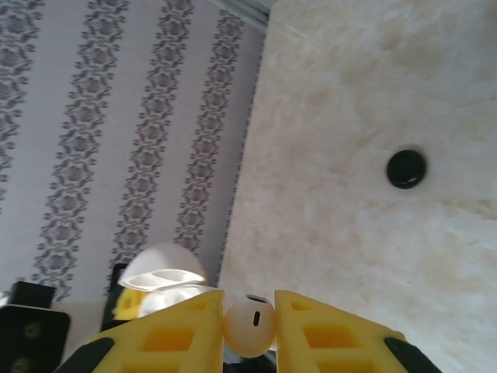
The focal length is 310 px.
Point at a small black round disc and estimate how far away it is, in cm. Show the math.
Pixel: (405, 168)
Opposite edges: (391, 183), (421, 154)
Size in the image = sqrt((421 - 391)^2 + (183 - 154)^2) = 42 px
Real size: about 4.8 cm
Distance = focal length * real size / size in the image = 310 * 4.8 / 42 = 35.4 cm
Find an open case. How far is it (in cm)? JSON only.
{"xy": [159, 280], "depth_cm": 13.7}
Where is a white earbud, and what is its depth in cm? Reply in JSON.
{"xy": [250, 330], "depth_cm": 8.8}
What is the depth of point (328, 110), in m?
0.521
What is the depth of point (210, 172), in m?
0.764
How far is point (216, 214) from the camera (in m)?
0.782
